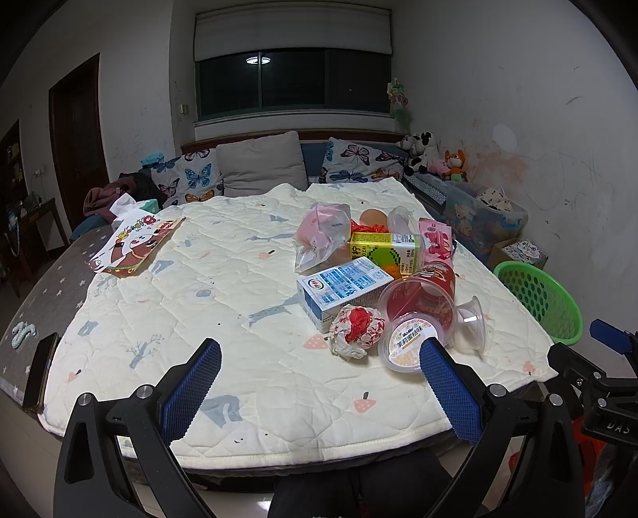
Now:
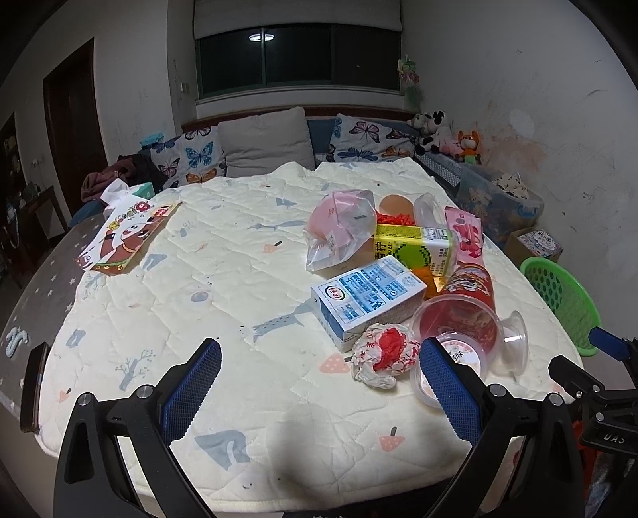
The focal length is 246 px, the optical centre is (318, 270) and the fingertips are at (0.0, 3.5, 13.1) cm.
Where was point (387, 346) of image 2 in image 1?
[355, 320]
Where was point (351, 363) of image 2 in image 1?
[328, 340]
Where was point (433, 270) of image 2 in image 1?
[403, 269]
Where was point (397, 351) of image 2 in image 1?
[364, 325]
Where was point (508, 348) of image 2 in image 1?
[469, 328]
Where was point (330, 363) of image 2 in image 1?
[312, 341]
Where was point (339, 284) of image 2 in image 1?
[319, 277]
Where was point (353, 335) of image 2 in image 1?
[330, 316]
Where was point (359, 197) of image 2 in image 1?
[337, 209]
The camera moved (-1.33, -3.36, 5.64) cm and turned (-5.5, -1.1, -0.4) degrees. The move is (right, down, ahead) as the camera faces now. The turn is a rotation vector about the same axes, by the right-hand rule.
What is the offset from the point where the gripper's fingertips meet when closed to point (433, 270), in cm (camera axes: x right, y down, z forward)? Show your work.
Same point in image 1: (403, 269)
Lens distortion: too large to triangulate
Estimated depth ~ 28.9 cm
Right of the camera ~ 14.7 cm
Down from the camera ~ -0.1 cm
From the fingertips = (right, down, depth) - fingertips = (14.7, -0.1, 28.9) - (0.0, 3.5, 13.1) = (14.7, -3.6, 15.8) cm
Would the fingertips close on that exact spot? no
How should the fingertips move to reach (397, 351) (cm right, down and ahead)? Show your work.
Same point in image 1: (364, 325)
Lens distortion: too large to triangulate
Estimated depth ~ 18.3 cm
Right of the camera ~ 6.4 cm
Down from the camera ~ 6.5 cm
From the fingertips = (right, down, depth) - fingertips = (6.4, 6.5, 18.3) - (0.0, 3.5, 13.1) = (6.4, 3.0, 5.2) cm
Would the fingertips close on that exact spot? no
